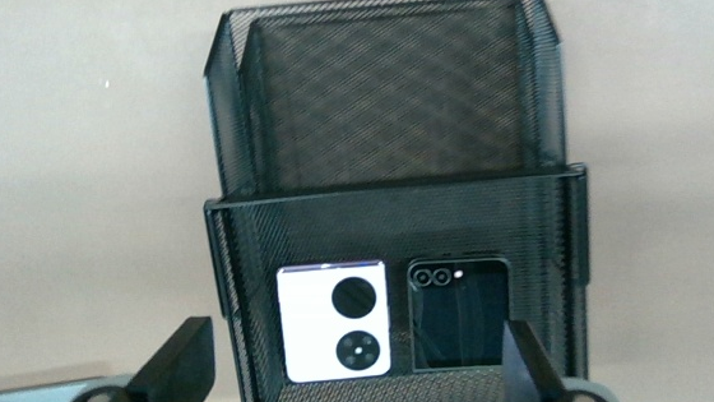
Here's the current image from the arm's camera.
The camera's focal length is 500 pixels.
> how wide would u say the black flip phone at column 459, row 313 is
No need to be exact.
0.07m.
> Checking: how far is the lilac-white phone at column 335, row 320 from my camera right now? No need to be exact.
0.34m.
> Does the lilac-white phone at column 335, row 320 measure less than 0.04m from side to side?
No.
> please estimate depth for the black flip phone at column 459, row 313
No need to be exact.
0.34m.
